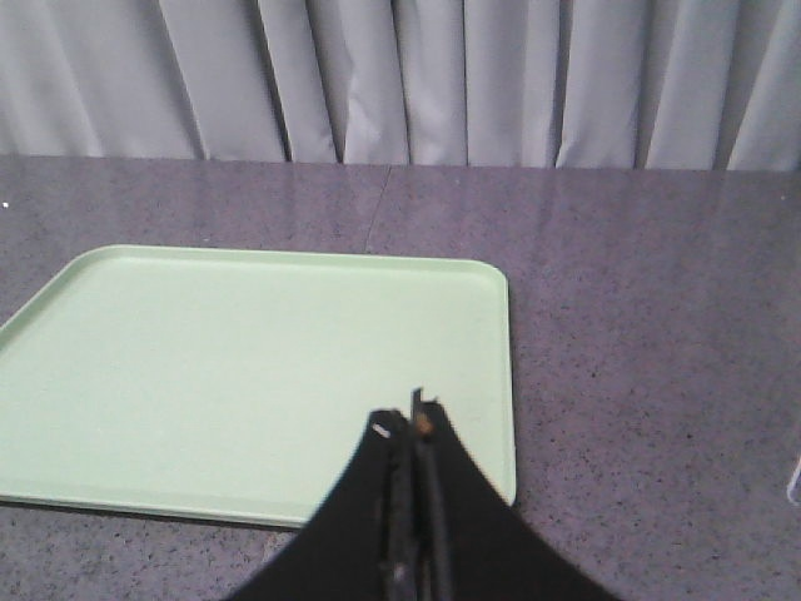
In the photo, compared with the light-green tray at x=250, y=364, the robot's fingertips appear lower.
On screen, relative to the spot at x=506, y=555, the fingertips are higher.
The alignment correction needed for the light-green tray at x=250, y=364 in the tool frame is 10.7 cm left and 13.2 cm down.
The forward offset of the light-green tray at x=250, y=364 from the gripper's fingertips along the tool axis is 28.7 cm.
